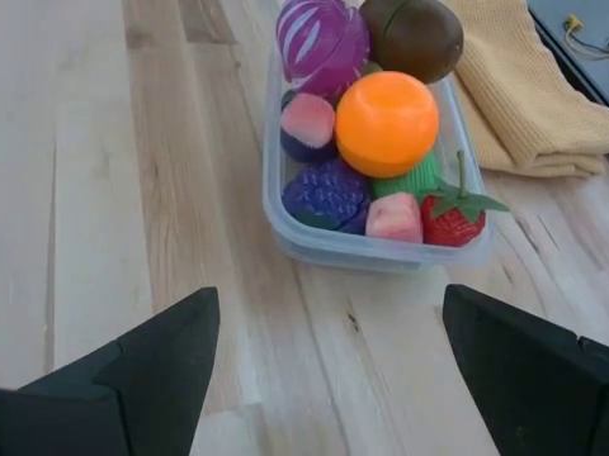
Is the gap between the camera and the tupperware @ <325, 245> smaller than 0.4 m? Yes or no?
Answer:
yes
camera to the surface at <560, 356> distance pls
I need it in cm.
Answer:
6.7 cm
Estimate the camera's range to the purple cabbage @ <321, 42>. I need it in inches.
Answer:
8.4 in
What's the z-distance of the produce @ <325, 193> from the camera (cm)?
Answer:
20.6 cm
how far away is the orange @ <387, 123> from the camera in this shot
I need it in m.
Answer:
0.196 m
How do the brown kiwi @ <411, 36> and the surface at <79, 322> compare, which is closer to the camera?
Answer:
the surface at <79, 322>
